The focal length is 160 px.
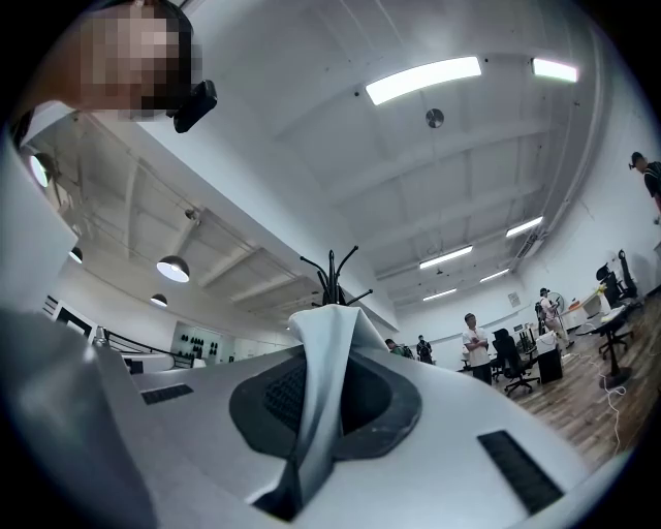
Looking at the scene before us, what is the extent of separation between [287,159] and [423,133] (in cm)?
207.4

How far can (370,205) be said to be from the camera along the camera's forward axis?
9.328 ft

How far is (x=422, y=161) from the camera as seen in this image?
6.885ft

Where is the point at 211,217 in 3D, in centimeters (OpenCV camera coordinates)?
(-195.9, -78.2, 211.5)

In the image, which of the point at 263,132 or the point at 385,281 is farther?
the point at 385,281

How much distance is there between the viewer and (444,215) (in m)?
2.909

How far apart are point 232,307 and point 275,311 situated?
5.812 ft

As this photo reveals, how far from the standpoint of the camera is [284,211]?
1.555 m

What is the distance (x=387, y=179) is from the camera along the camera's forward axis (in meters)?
2.388

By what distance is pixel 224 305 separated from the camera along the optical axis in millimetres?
5389

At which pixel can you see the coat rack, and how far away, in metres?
[333, 274], 0.772 metres

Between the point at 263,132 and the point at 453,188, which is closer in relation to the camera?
the point at 263,132

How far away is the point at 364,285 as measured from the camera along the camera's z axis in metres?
3.178

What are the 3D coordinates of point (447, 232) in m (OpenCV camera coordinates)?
(2.890, -0.811, 3.334)

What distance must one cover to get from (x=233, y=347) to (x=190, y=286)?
308.0cm

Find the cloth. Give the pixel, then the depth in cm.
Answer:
(322, 393), 8.2 cm

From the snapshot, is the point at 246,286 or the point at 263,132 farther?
the point at 246,286

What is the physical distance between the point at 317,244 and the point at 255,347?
6283mm

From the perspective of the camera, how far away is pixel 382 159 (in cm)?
213.9
